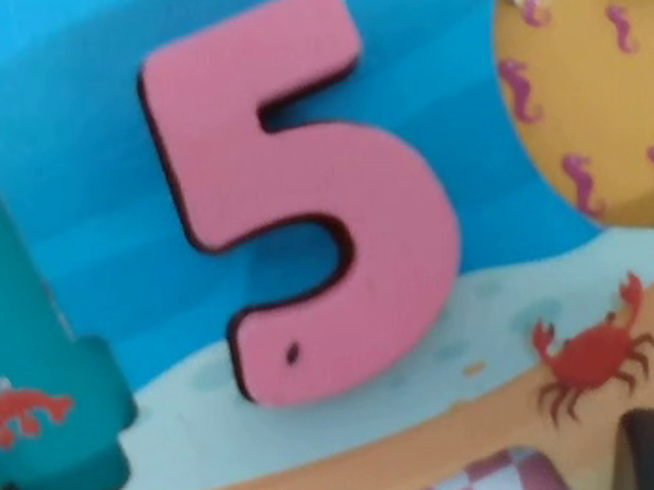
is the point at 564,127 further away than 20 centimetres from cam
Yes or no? No.
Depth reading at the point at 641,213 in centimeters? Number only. 12.9
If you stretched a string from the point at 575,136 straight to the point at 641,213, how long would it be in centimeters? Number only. 1.2
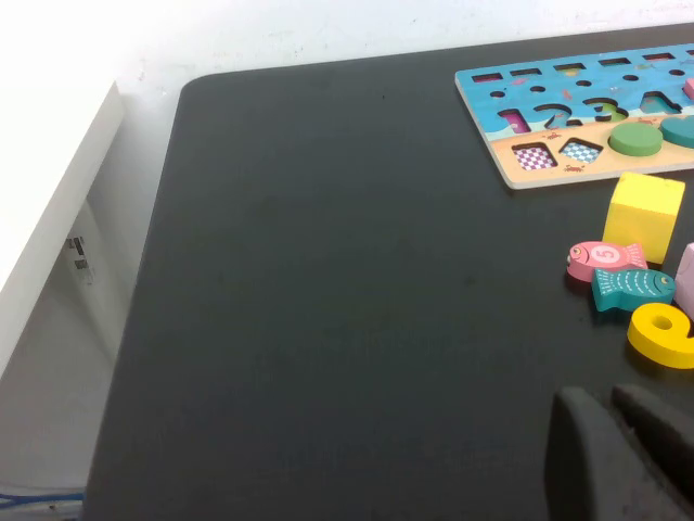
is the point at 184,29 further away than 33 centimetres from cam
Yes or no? Yes.
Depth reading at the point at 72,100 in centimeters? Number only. 63.3
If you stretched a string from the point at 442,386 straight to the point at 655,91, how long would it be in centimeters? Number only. 36.8
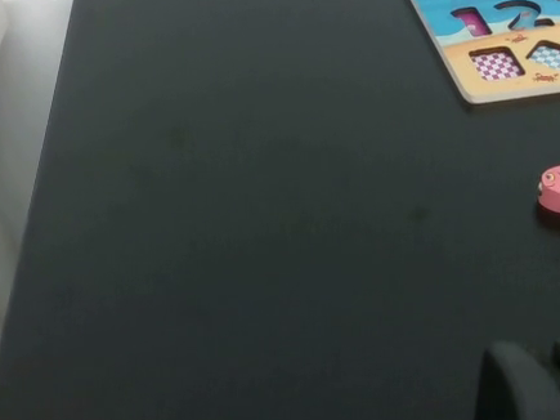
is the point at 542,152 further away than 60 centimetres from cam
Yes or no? No.
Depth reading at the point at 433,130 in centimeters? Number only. 45.3
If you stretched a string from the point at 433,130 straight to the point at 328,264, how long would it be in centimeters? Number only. 12.3
